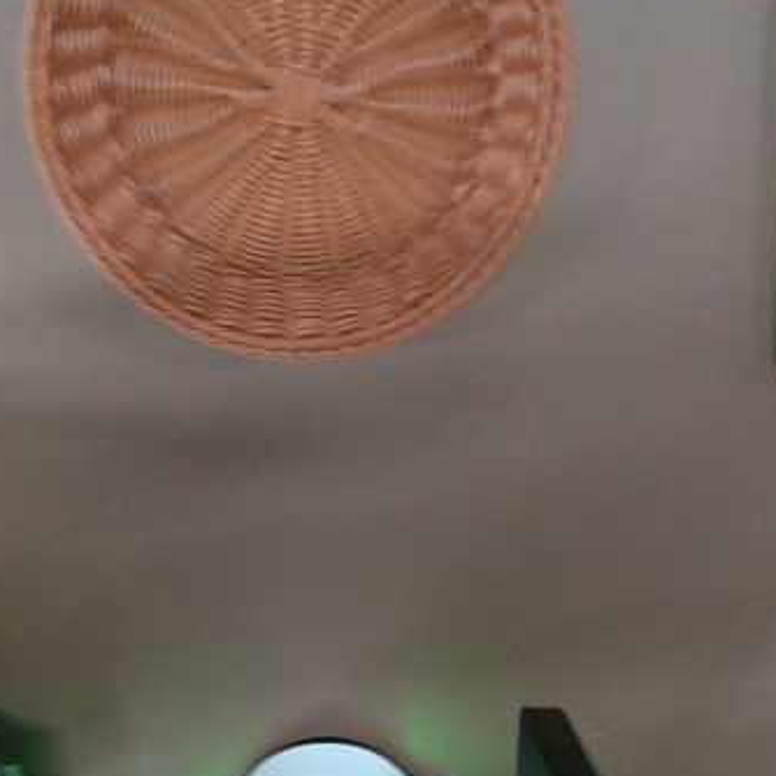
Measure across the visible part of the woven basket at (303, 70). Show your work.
True size ≈ 28.9 cm
Edge pixels: (31, 111), (568, 111)
Size in pixels = 568 − 31 = 537 px
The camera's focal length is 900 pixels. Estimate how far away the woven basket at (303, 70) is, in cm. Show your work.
Depth = focal length × true size ÷ size in pixels = 900 × 28.9 ÷ 537 = 48.4 cm
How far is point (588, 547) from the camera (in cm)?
66.0
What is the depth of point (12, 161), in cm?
54.7
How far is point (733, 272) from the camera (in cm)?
57.5
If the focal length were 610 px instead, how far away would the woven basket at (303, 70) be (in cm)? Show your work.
Depth = focal length × true size ÷ size in pixels = 610 × 28.9 ÷ 537 = 32.8 cm
